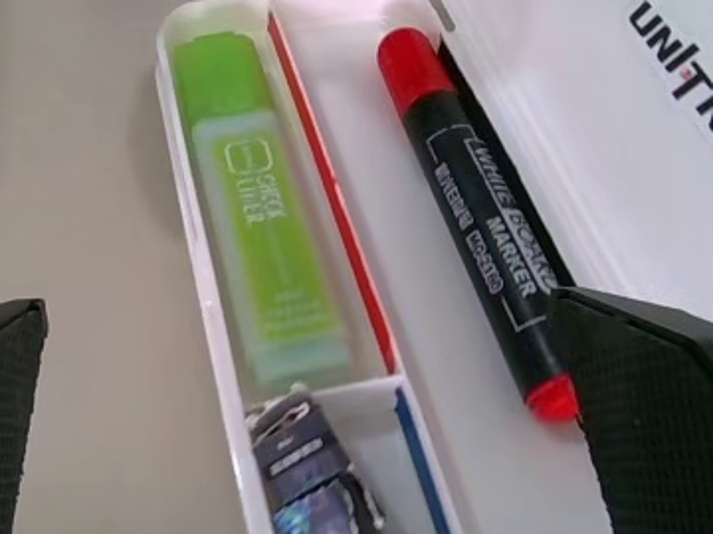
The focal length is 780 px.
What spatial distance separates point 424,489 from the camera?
168 mm

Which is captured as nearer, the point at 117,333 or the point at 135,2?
the point at 117,333

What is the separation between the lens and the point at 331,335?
174 millimetres

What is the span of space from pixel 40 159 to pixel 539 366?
145mm

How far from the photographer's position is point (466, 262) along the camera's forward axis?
0.645 ft

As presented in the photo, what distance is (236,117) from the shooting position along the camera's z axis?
0.206 m

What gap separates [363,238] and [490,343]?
4.1cm

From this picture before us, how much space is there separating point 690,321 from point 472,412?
98 millimetres

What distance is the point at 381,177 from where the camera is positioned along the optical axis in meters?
0.216

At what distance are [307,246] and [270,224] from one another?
0.011m

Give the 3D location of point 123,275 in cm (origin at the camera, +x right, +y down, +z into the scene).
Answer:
(-6.0, 0.2, 19.6)

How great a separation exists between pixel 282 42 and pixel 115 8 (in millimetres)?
67

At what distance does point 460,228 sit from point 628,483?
11.3 cm

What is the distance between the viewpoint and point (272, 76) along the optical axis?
22.6 centimetres

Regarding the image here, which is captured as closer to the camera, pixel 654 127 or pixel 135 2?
pixel 654 127

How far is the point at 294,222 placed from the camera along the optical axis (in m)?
0.190

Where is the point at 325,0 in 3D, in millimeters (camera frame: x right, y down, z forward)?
(-10, -82, 239)

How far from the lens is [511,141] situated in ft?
0.680

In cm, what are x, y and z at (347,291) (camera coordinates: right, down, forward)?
(-0.3, 0.6, 18.8)

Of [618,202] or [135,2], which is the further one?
[135,2]

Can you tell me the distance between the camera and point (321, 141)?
8.06 inches
